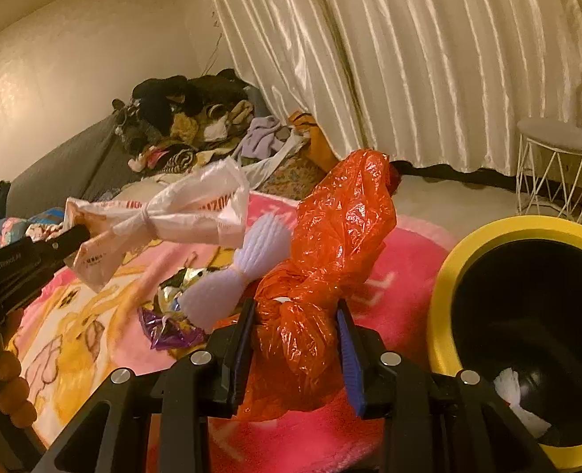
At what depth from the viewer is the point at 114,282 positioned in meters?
0.463

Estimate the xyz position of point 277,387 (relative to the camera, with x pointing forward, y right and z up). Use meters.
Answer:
(0.095, -0.006, -0.059)

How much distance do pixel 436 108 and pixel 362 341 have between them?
4.413 ft

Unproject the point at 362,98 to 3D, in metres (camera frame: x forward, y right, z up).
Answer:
(1.280, 0.379, 0.735)

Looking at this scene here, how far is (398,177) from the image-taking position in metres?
1.476

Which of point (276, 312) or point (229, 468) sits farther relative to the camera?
point (229, 468)

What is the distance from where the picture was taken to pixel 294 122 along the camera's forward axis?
1.578 metres

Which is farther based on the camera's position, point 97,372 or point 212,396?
point 97,372

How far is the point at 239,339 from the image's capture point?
0.086 meters

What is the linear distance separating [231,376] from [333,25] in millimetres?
1541

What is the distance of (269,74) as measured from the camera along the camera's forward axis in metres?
1.611

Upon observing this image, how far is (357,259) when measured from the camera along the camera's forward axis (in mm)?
120

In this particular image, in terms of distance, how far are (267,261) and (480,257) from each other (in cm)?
22.9

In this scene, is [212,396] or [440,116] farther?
[440,116]

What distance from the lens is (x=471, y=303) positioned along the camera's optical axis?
0.206 meters

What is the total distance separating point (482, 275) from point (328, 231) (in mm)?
208

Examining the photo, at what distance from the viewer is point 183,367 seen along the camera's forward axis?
0.230 ft

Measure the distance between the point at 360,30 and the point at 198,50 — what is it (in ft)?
5.459

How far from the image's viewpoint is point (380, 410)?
0.200 ft

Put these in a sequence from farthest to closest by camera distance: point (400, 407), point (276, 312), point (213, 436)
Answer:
point (213, 436) → point (276, 312) → point (400, 407)

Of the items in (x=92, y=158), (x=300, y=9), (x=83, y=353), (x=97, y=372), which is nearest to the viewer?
(x=97, y=372)

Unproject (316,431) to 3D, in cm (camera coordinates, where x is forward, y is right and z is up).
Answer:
(16.5, 1.8, -14.6)

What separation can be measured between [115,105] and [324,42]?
5.625 feet
